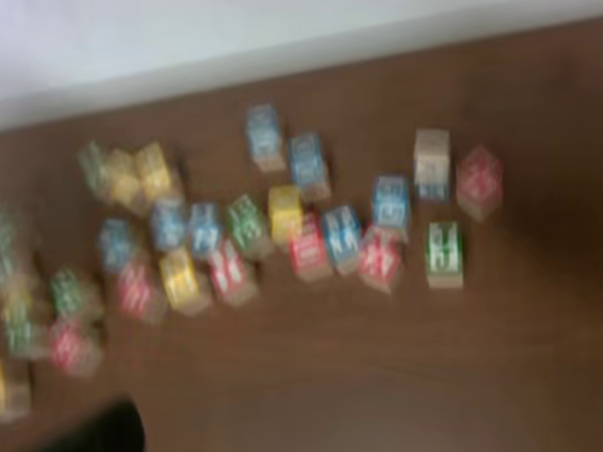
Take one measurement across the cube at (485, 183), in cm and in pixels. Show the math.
True span ~ 3.8 cm
Edges: (458, 183), (502, 183)
Apparent span = 502 - 458 = 44 px
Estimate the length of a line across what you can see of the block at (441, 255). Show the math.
True span ~ 3.0 cm
Edges: (426, 255), (462, 255)
Apparent span = 462 - 426 = 36 px
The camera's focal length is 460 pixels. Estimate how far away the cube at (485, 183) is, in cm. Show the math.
Distance = focal length * true span / apparent span = 460 * 3.8 / 44 = 39.7 cm
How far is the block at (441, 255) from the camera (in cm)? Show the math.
Distance = focal length * true span / apparent span = 460 * 3.0 / 36 = 38.3 cm
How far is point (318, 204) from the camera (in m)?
0.47
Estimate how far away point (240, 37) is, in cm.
50.8
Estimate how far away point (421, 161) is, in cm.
43.1
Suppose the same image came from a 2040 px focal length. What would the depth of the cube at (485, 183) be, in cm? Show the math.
Distance = focal length * true span / apparent span = 2040 * 3.8 / 44 = 176.2 cm
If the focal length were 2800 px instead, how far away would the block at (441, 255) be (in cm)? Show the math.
Distance = focal length * true span / apparent span = 2800 * 3.0 / 36 = 233.3 cm
